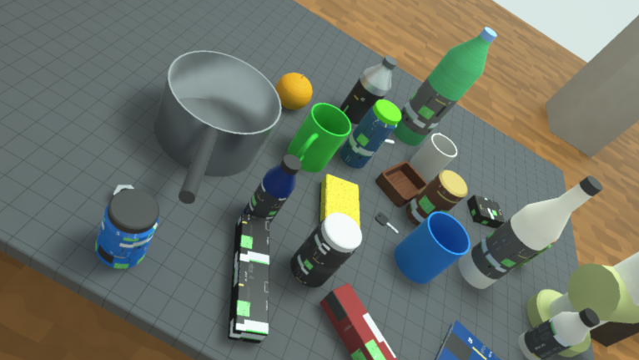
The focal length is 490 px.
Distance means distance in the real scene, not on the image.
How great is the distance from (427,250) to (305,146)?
0.927 ft

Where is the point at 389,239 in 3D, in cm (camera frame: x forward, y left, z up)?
(94.9, -13.5, -11.4)

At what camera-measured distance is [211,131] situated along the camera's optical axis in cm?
74.1

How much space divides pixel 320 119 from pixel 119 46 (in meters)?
0.418

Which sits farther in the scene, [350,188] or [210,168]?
[350,188]

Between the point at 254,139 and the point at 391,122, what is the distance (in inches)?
11.20

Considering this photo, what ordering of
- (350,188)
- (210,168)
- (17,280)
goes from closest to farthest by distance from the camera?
(210,168) < (350,188) < (17,280)

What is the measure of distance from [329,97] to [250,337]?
64.8cm

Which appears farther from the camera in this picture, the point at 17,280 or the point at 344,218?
the point at 17,280

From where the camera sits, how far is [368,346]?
72.1 centimetres

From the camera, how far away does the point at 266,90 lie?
2.949ft

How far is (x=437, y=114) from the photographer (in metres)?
1.116

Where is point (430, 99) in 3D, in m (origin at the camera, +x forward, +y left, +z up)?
(1.097, -0.249, 0.180)

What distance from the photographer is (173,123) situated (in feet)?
2.556

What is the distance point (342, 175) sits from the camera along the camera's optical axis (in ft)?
3.289

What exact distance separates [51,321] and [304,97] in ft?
2.870

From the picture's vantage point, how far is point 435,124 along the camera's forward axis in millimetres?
1146

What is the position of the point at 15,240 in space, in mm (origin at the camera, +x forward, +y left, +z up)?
(623, 394, -79)

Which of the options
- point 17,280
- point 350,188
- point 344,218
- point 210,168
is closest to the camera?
point 344,218

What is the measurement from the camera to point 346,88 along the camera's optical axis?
47.94 inches

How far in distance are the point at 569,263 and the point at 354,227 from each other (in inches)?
28.03

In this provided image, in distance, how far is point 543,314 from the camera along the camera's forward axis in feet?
3.168

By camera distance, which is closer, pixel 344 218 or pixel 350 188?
pixel 344 218
